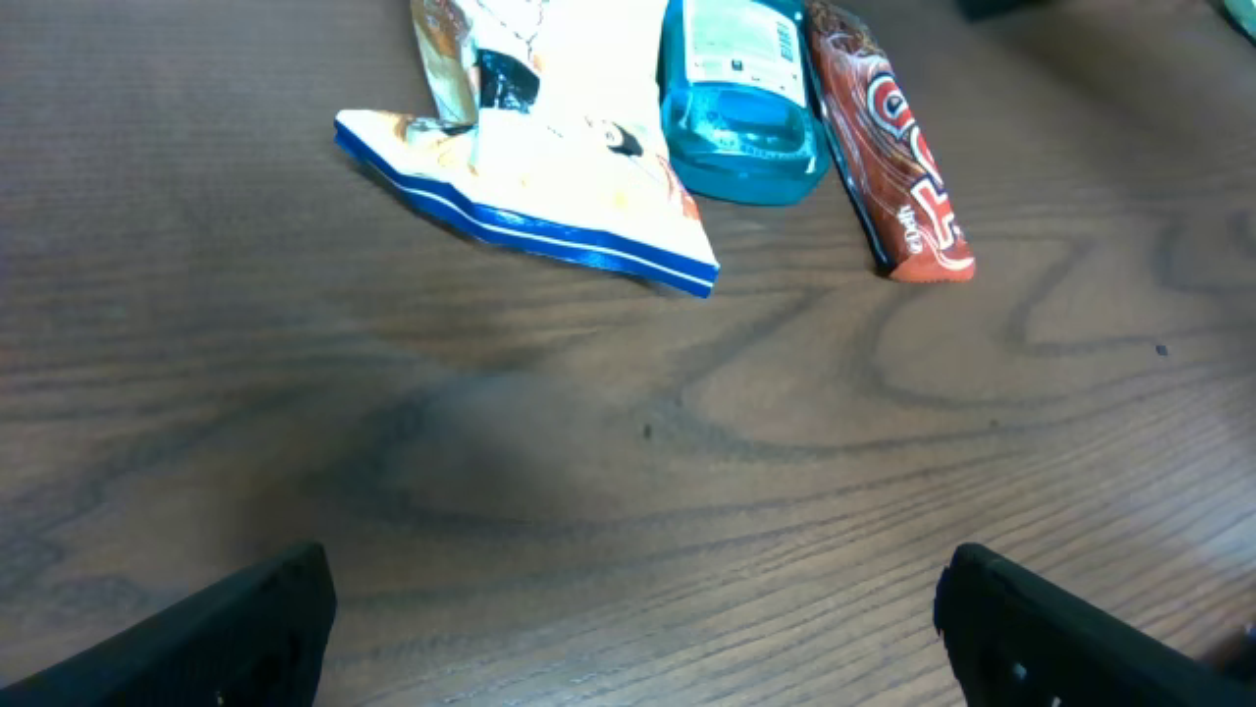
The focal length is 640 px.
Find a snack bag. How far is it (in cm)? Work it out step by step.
Pixel: (538, 167)
Opposite edges: (344, 148), (666, 148)
Size in the image = 666 - 344 = 322 px
Actual size ≈ 11.8 cm
Depth = focal length · actual size / size in the image = 640 · 11.8 / 322 = 23.5 cm
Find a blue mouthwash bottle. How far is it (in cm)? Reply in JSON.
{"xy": [742, 134], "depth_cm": 26.7}
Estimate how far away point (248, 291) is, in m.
0.21
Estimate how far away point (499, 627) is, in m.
0.20
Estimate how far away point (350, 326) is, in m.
0.22
